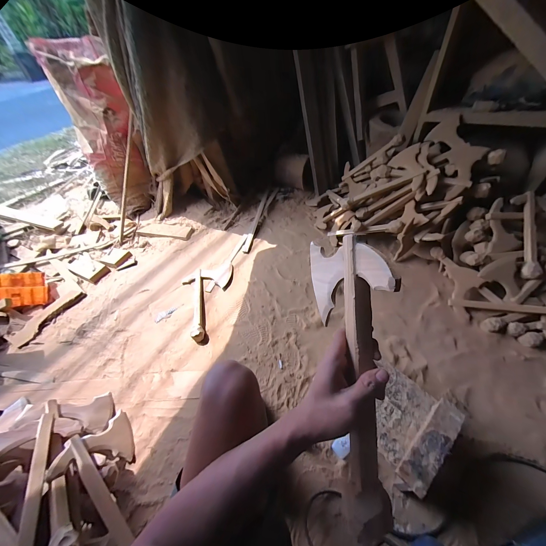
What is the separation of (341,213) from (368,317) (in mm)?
1116

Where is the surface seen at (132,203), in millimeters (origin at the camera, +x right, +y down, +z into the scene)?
(-859, -426, 1440)

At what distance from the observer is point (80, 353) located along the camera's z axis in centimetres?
92.1

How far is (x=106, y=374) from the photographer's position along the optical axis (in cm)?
85.8

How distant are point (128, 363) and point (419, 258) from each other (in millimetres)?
1403

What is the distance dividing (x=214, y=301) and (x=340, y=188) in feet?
3.36

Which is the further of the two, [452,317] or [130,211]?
[130,211]

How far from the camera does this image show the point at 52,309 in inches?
40.20

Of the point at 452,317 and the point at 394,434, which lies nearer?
the point at 394,434

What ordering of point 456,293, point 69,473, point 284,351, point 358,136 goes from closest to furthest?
point 69,473, point 284,351, point 456,293, point 358,136

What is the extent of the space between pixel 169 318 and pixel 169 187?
0.80 meters

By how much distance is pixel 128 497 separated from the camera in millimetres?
634

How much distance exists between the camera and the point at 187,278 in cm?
114.0

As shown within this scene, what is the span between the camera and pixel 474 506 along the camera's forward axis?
602mm

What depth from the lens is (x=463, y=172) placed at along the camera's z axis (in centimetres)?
97.7

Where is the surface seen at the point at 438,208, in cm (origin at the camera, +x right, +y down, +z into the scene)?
(74.0, -28.9, 105.1)

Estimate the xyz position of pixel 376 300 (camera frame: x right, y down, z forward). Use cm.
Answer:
(46.5, 12.3, 105.4)

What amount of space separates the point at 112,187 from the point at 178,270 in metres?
0.73

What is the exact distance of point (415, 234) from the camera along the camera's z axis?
1.08 metres

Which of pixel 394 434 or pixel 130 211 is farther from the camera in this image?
pixel 130 211

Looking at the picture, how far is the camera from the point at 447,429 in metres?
0.58

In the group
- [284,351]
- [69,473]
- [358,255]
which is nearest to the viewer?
[358,255]

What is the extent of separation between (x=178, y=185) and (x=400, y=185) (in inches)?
48.43
